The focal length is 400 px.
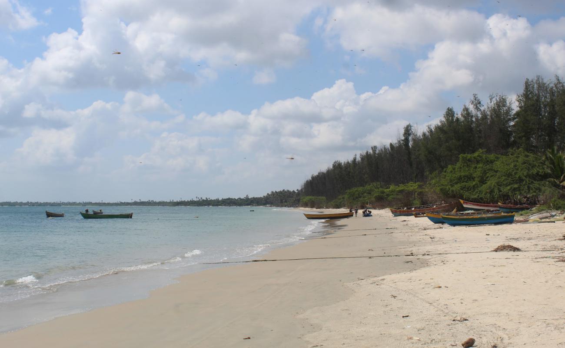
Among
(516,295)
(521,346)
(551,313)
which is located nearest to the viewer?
(521,346)

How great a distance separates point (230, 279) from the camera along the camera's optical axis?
11508 mm

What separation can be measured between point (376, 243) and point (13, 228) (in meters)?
45.6

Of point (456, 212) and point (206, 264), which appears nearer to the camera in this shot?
point (206, 264)

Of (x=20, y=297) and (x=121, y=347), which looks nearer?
(x=121, y=347)

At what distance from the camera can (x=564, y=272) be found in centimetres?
759

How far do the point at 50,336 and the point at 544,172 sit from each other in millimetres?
33566

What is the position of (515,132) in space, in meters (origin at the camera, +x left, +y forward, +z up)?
(-28.65, 49.72, 5.15)

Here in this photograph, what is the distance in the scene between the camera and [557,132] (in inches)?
1826

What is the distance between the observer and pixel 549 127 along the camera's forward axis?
46.6m

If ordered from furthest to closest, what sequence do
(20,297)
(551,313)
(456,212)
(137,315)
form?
(456,212), (20,297), (137,315), (551,313)

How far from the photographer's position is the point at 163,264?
16297 mm

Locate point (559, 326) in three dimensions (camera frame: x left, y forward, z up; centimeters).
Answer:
(-341, 498, -187)

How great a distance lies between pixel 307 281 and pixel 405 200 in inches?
1892

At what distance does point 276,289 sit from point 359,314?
3.27 m

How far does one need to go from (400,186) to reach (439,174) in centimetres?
1057

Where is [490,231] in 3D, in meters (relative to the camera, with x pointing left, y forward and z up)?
(-9.20, 17.86, -2.52)

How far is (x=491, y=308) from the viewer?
6098 mm

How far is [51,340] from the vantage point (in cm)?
659

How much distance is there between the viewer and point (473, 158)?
40.4 m

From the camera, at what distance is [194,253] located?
19688 millimetres

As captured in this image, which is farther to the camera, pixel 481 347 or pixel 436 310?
pixel 436 310

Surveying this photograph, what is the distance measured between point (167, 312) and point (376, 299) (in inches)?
162
